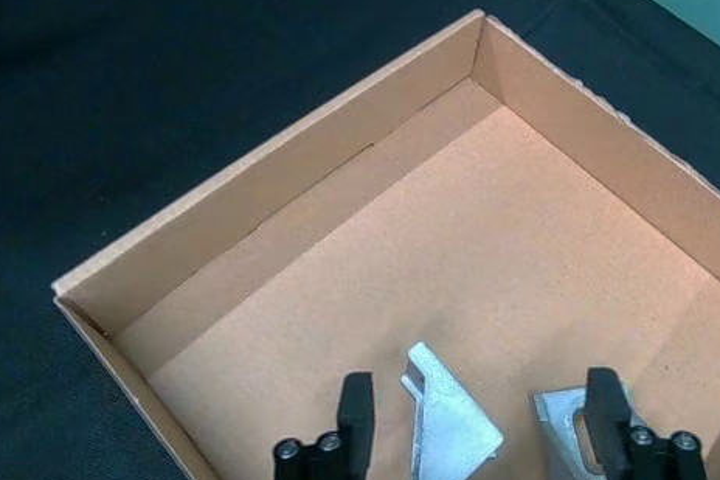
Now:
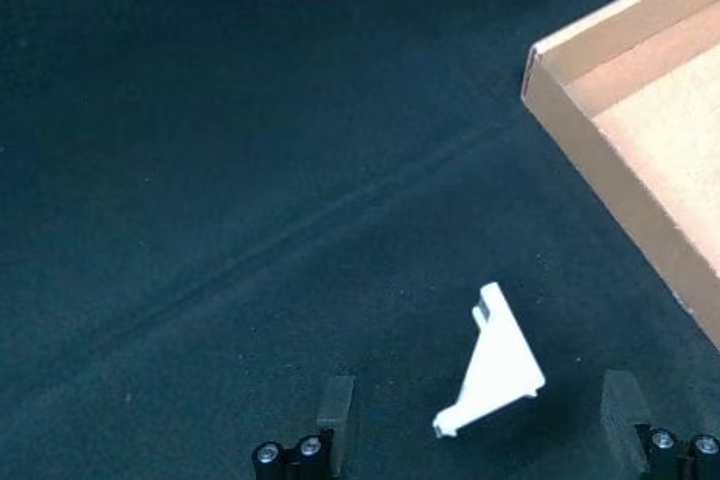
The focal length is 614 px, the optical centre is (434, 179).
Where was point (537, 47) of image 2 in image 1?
[56, 287]
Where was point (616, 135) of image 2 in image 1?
[225, 361]
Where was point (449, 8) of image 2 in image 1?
[9, 213]
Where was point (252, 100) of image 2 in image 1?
out of view
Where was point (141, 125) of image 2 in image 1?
out of view
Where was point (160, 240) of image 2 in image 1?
out of view
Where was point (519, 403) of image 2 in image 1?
out of view
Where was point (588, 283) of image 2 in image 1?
out of view
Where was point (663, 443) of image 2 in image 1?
on the gripper
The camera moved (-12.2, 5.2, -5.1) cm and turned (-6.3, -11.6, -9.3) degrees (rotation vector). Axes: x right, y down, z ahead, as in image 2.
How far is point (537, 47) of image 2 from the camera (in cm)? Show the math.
Match in image 1: (56, 287)
Lens distortion: small
With the camera's turn undone = (56, 287) rotated by (6.3, 11.6, 9.3) degrees = (206, 165)
Disparity in x = 206 - 537 = -331 px
Pixels from centre = 206 - 434 = -228 px
Depth = (focal length * move right - pixels from centre * move ahead) / disparity = (614 * (-12.2) - (-228) * (-5.1)) / (-331) = (-7490.8 - 1162.8) / (-331) = -8653.6 / (-331) = 26.1 cm
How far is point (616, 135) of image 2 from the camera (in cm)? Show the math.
Match in image 1: (225, 361)
Lens distortion: small
With the camera's turn undone = (225, 361) rotated by (6.3, 11.6, 9.3) degrees = (340, 259)
Disparity in x = 340 - 616 = -276 px
Pixels from centre = 340 - 434 = -94 px
Depth = (focal length * move right - pixels from centre * move ahead) / disparity = (614 * (-12.2) - (-94) * (-5.1)) / (-276) = (-7490.8 - 479.4) / (-276) = -7970.2 / (-276) = 28.9 cm
